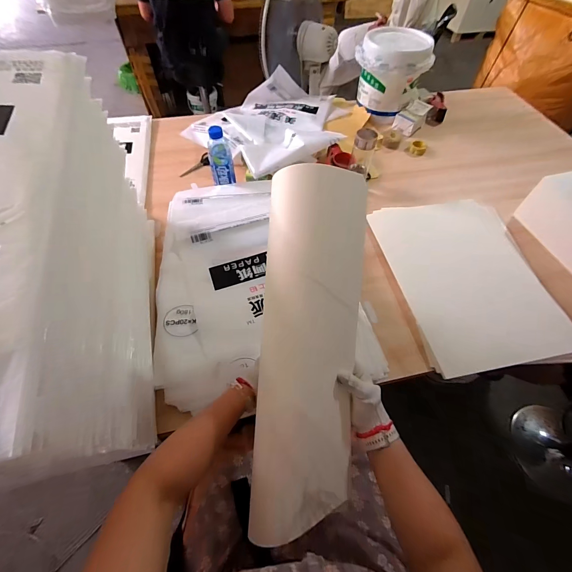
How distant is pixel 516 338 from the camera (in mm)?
763

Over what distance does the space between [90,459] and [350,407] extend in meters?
0.449

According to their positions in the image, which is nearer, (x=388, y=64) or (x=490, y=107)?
(x=388, y=64)

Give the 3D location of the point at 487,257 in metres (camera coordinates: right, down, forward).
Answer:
(0.563, -0.081, 0.820)

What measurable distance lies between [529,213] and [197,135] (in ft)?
4.264

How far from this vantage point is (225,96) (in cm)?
239.6

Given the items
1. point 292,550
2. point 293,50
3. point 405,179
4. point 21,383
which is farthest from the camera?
point 293,50

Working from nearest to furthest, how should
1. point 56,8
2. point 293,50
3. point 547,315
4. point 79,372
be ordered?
point 79,372, point 547,315, point 293,50, point 56,8

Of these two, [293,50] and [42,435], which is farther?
[293,50]

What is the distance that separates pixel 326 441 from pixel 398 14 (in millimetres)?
2264

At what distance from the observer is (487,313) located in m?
0.820

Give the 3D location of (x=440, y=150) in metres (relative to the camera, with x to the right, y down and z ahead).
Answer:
(0.570, -0.500, 1.080)

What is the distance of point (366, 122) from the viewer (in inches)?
46.78

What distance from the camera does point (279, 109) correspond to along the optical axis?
3.804 feet

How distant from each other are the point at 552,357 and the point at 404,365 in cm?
35.8

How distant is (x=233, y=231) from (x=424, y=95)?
1045mm

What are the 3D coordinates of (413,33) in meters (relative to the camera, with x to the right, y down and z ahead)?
(0.448, -0.887, 1.029)

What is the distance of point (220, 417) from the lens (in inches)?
16.87

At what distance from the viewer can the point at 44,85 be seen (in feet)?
1.347

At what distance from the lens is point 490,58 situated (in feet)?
5.726

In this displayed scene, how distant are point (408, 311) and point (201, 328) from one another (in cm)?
49.8

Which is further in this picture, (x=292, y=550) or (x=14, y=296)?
(x=292, y=550)

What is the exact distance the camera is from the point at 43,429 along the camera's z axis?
237 mm
